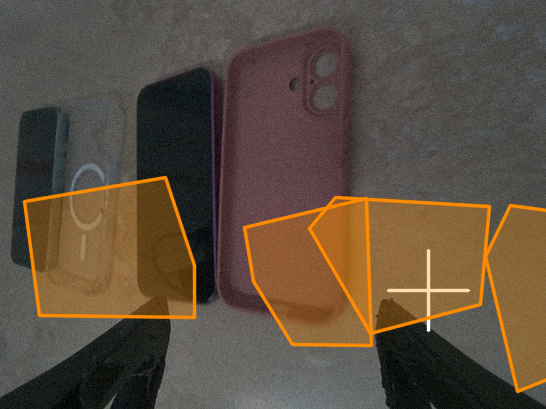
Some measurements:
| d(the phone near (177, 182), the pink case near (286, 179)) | 7.6 cm |
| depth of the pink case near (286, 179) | 18.6 cm |
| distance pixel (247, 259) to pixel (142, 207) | 9.1 cm |
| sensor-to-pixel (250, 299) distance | 19.2 cm |
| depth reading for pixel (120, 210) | 25.5 cm |
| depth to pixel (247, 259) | 19.5 cm |
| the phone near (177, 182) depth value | 21.8 cm |
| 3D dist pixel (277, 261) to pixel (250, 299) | 2.9 cm |
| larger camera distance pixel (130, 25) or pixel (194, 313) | Pixel (130, 25) |
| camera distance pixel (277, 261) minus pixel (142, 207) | -5.0 cm |
